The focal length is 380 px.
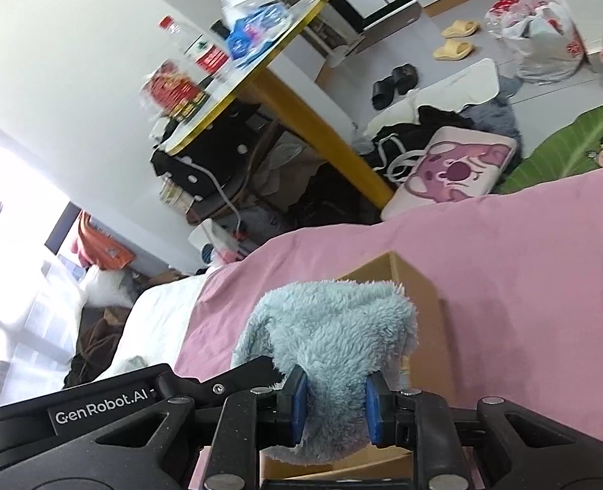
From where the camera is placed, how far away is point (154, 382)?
0.385 ft

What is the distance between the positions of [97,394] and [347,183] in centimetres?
120.8

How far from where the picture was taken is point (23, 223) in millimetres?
2160

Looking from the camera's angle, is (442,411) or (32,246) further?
(32,246)

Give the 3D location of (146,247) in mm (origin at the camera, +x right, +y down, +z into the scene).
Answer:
(-707, -2, 1641)

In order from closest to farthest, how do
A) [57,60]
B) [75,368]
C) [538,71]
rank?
[538,71], [57,60], [75,368]

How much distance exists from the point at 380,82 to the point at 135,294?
1947mm

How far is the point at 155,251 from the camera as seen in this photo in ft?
5.422

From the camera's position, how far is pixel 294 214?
56.10 inches

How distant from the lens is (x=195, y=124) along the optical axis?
727 millimetres

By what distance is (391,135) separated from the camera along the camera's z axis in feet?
3.975

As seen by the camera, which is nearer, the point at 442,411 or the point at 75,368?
the point at 442,411

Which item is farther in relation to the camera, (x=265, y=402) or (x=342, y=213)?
(x=342, y=213)

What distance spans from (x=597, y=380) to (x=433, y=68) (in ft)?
5.728

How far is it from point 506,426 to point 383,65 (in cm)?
234.3

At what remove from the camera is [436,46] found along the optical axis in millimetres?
1747

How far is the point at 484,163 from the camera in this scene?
3.110 feet

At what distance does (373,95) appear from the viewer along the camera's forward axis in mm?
1745

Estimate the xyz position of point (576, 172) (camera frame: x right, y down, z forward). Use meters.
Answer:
(0.703, -0.208, 0.790)

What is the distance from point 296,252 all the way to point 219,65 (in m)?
0.489

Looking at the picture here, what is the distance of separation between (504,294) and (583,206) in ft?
0.405

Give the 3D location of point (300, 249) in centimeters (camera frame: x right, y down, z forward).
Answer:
(-0.1, 0.7, 62.8)

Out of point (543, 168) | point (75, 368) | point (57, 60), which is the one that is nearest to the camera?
point (543, 168)
